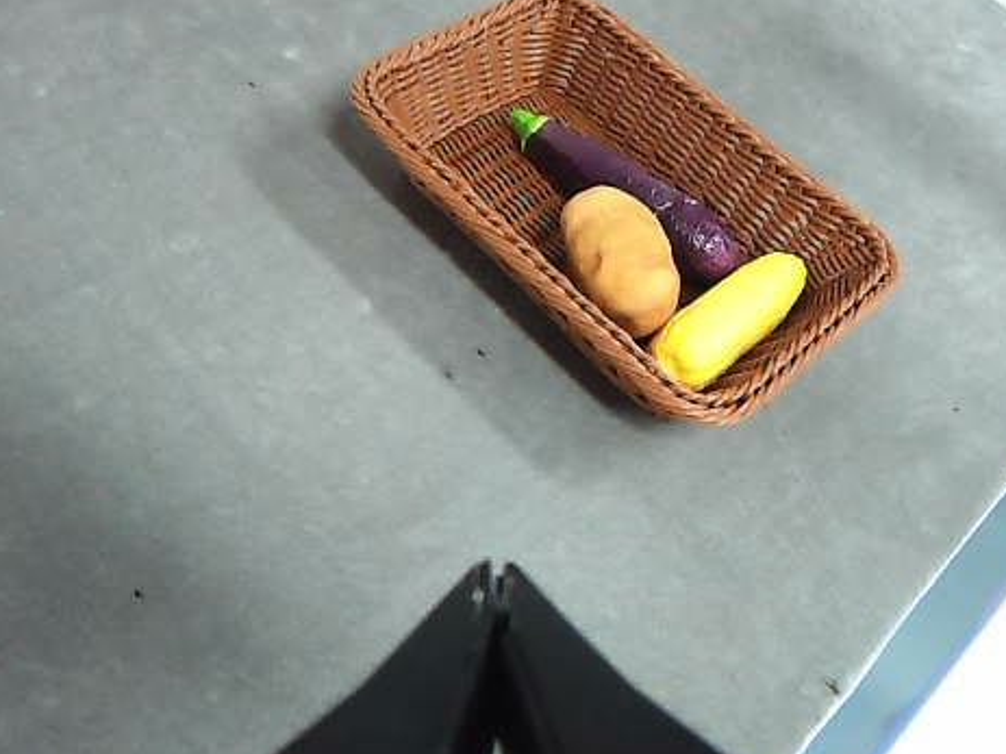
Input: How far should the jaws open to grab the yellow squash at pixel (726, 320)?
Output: Best guess: 3.9 centimeters.
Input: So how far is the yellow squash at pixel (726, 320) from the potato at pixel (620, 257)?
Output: Roughly 6.6 centimeters in a straight line.
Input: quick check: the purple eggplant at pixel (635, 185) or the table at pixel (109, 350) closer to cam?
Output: the table
